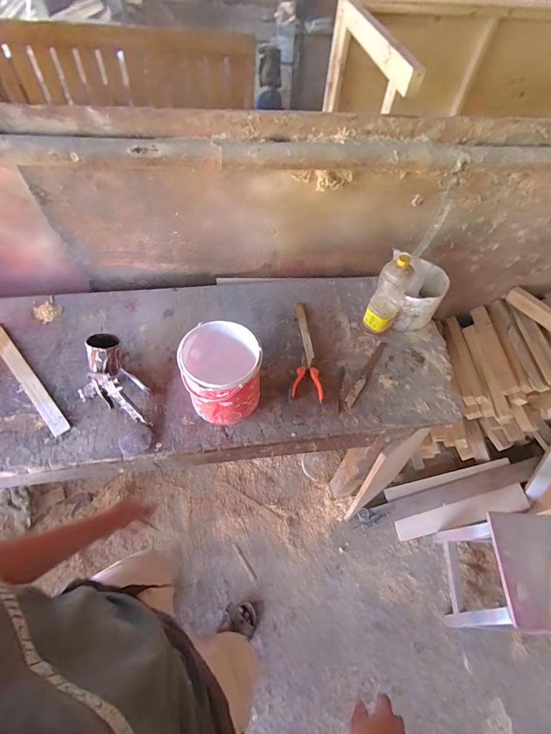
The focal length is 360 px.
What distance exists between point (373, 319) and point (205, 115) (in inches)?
26.20

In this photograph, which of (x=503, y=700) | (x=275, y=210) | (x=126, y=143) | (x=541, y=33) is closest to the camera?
(x=126, y=143)

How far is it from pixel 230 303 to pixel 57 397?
55.7 centimetres

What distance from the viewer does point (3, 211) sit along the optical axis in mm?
1019

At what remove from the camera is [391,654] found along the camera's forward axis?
130.1cm

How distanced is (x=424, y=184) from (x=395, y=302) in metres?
0.342

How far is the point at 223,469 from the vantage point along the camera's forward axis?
1.622 m

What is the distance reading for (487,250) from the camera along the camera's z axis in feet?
4.289

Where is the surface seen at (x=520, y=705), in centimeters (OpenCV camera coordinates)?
(85.3, 117.7, 124.5)

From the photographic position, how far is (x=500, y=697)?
124.9 cm

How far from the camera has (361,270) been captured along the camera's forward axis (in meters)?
1.309

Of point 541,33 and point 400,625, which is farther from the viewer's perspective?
point 541,33

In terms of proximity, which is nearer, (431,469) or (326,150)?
(326,150)

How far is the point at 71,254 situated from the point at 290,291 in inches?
27.81

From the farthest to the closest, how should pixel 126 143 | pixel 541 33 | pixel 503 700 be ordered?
pixel 541 33 → pixel 503 700 → pixel 126 143

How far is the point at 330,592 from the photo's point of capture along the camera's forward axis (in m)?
1.397

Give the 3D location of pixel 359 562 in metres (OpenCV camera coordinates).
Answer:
(0.342, 0.797, 1.457)

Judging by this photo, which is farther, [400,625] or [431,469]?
[431,469]

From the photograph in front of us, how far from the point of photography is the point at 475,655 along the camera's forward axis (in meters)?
1.301

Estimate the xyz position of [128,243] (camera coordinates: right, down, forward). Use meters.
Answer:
(-0.457, -0.384, 1.112)

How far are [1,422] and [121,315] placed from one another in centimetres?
42.2

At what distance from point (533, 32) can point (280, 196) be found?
1459 millimetres

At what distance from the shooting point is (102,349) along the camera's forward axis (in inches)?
34.00
